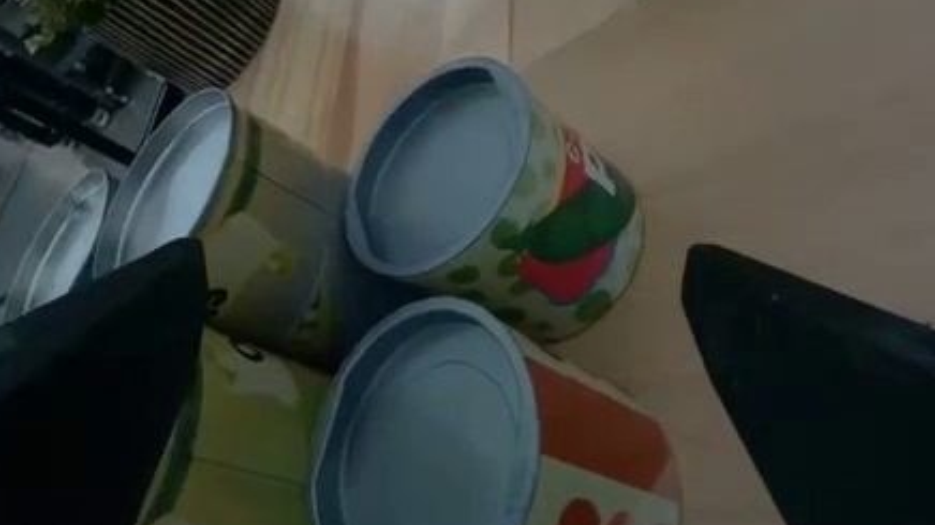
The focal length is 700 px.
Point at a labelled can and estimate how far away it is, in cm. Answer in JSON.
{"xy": [472, 431], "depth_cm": 14.2}
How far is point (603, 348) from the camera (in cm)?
19.3
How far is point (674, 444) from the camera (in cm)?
16.8
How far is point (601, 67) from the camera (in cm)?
24.5
